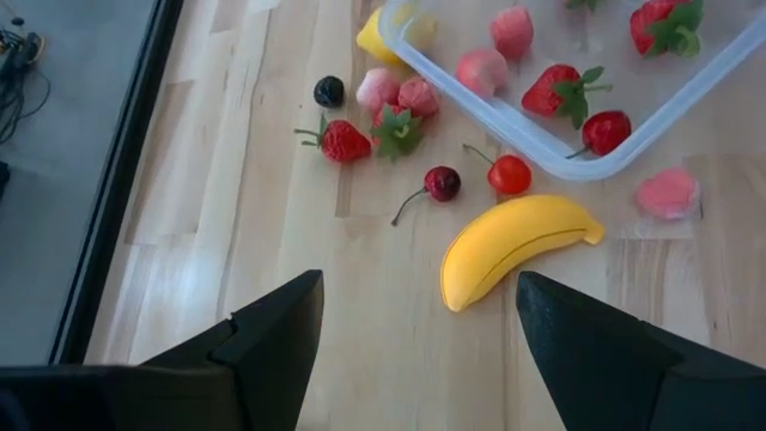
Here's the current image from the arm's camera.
Query: Does the TCP fall short of the banana at (535, 223) after 0.05 m along its heading? Answer yes or no.
Result: yes
Query: Is the banana at (535, 223) located on the left relative to the gripper in this image? Answer yes or no.
Result: no
